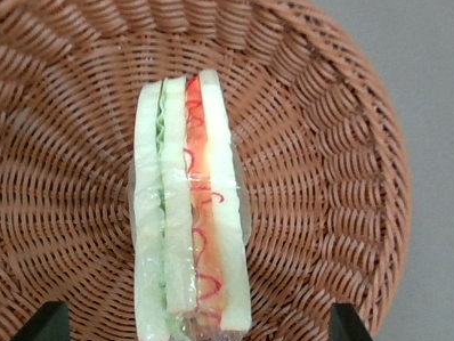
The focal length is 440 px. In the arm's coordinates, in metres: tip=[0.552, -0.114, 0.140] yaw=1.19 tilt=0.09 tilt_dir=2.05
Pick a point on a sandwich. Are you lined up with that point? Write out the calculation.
Sandwich: at (187, 219)
Spot straight below the gripper: (203, 292)
Error right in the picture ~ -0.007 m
Error up in the picture ~ 0.026 m
Picture right, in the arm's axes = (cos(yaw), sin(yaw)) = (cos(1.19), sin(1.19)) = (0.372, 0.928)
Picture up, in the arm's axes = (-sin(yaw), cos(yaw)) = (-0.928, 0.372)
Move = error right * picture right + error up * picture up = -0.007 * (0.372, 0.928) + 0.026 * (-0.928, 0.372) = (-0.027, 0.003) m
Goal = tip + move = (0.552, -0.114) + (-0.027, 0.003) = (0.525, -0.111) m
Distance to move = sqrt((-0.027)**2 + 0.003**2) = 0.027 m
Lined up (within 0.02 m)? 0.027 >= 0.02, so no
